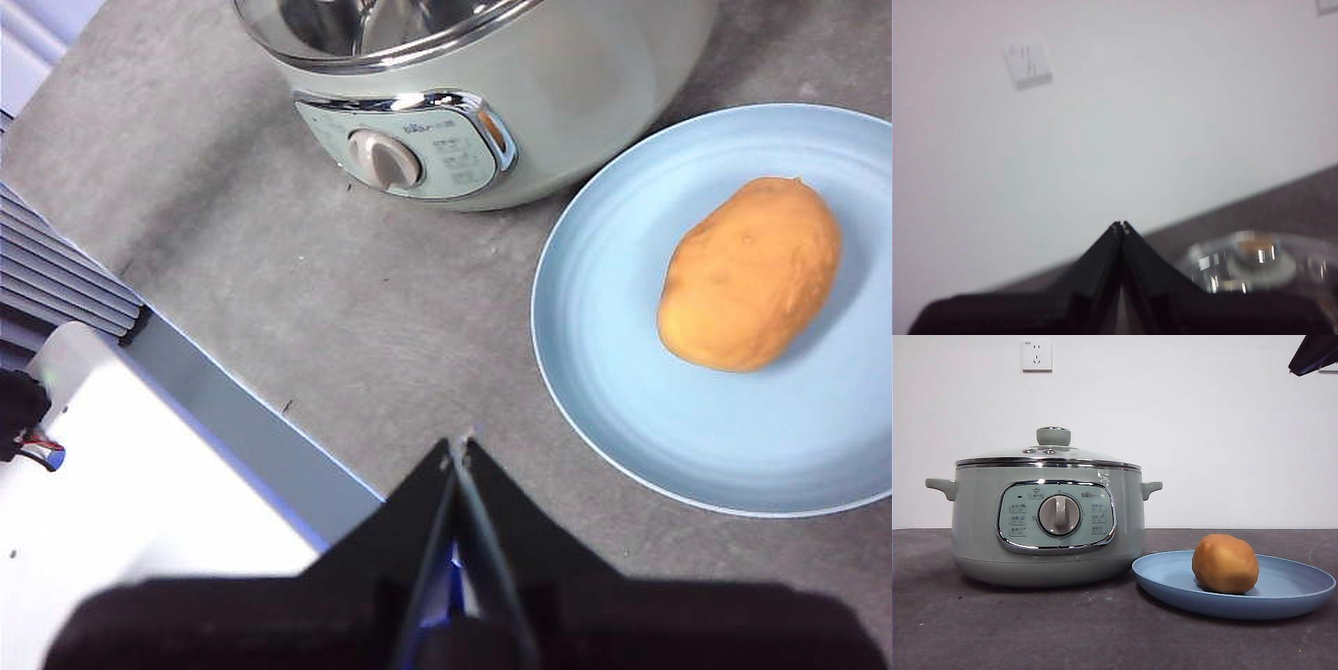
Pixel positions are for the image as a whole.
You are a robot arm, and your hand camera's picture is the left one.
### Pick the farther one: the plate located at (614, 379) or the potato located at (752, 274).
The plate

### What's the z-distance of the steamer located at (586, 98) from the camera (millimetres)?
299 mm

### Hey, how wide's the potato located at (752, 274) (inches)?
2.4 in

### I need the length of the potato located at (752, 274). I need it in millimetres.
89 mm

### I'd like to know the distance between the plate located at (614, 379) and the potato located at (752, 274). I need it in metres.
0.087 m

